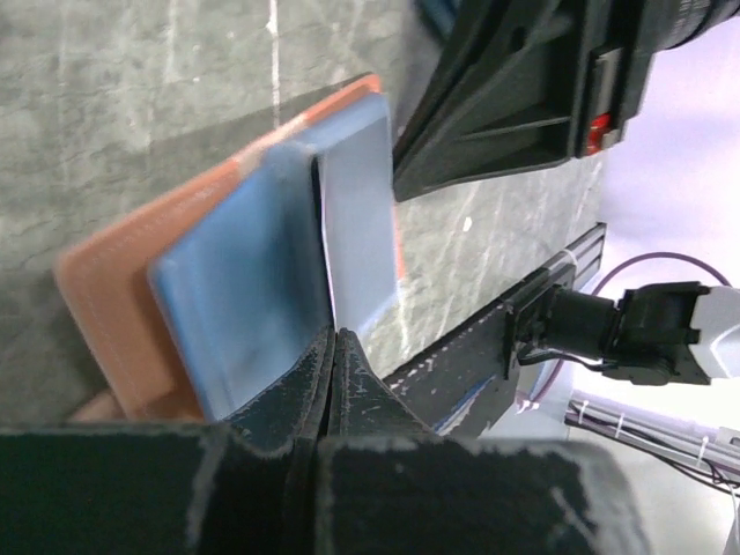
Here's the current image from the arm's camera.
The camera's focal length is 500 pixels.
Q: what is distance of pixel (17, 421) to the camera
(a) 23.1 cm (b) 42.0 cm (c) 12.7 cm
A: (c)
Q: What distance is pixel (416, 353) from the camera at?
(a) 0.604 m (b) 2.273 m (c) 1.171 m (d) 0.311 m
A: (d)
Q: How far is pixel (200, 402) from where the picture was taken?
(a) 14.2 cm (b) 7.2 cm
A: (a)
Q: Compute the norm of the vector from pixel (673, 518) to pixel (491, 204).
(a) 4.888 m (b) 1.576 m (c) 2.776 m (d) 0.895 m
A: (d)
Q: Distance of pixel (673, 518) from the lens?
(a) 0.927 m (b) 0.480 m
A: (a)
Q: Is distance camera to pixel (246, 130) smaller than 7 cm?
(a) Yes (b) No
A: (b)
